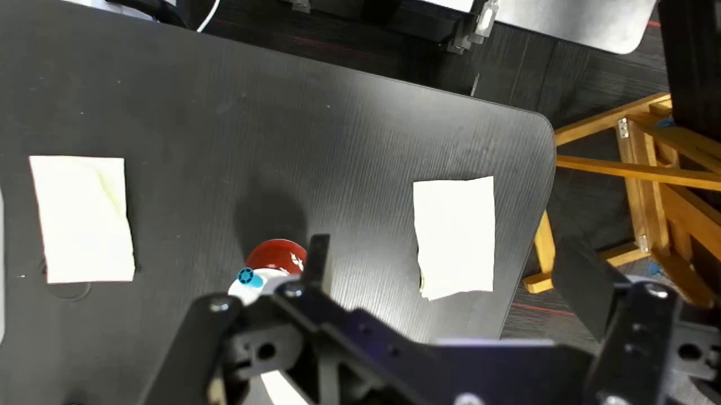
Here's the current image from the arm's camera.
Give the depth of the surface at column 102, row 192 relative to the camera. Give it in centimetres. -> 51.4 centimetres, roughly.
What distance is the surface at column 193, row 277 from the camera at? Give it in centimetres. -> It's roughly 56.2 centimetres from the lens.
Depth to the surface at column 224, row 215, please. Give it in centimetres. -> I'd say 53.9 centimetres.
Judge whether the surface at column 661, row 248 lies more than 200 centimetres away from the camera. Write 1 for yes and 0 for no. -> 0
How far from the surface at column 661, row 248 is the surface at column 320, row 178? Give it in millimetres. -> Just about 1515 millimetres.
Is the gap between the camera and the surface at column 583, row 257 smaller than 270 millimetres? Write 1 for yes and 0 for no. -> 1
